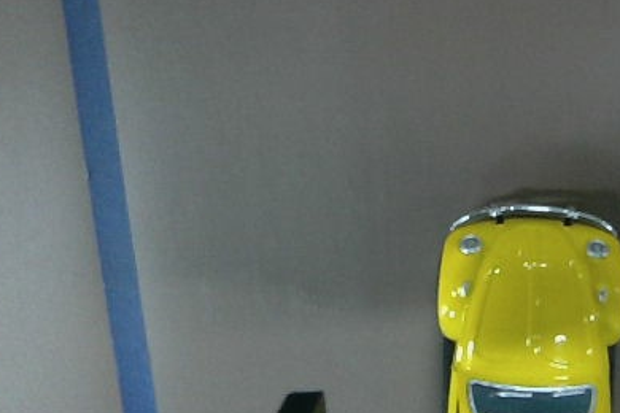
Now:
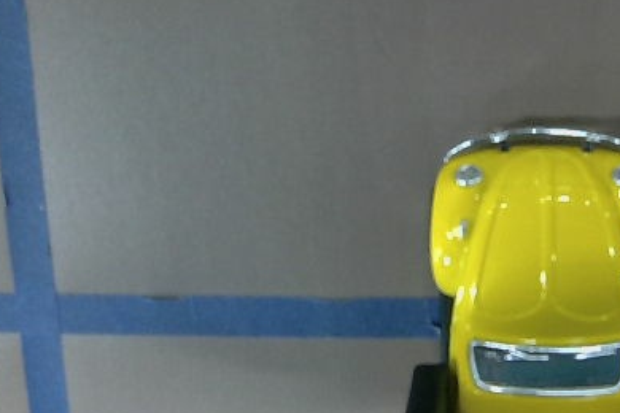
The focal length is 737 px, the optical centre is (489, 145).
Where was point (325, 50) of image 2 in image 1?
[381, 371]
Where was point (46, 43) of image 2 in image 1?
[163, 372]
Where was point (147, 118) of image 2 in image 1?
out of view
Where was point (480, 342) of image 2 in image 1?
moved
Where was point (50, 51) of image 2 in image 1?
[165, 378]
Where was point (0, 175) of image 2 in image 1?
out of view
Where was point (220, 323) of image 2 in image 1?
out of view
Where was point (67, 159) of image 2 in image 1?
out of view
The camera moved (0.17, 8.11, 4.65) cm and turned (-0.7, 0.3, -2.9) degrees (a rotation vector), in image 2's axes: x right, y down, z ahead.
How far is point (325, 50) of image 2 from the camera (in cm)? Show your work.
Match in image 1: (381, 371)
Lens distortion: small
Corrected for the turn = (381, 371) rotated by (0.7, -0.3, 2.9) degrees = (366, 356)
Disparity in y = 356 - 50 = 306 px
Pixels from centre = 356 - 145 = 211 px
Depth = (focal length * move down - pixels from centre * move ahead) / disparity = (737 * 8.11 - 211 * 4.65) / 306 = (5977.07 - 981.15) / 306 = 4995.92 / 306 = 16.3 cm
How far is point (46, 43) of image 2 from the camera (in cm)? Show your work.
Match in image 1: (163, 372)
Lens distortion: small
Corrected for the turn = (163, 372) rotated by (0.7, -0.3, 2.9) degrees = (149, 346)
Disparity in y = 346 - 43 = 303 px
Pixels from centre = 346 - 145 = 201 px
Depth = (focal length * move down - pixels from centre * move ahead) / disparity = (737 * 8.11 - 201 * 4.65) / 303 = (5977.07 - 934.65) / 303 = 5042.42 / 303 = 16.6 cm
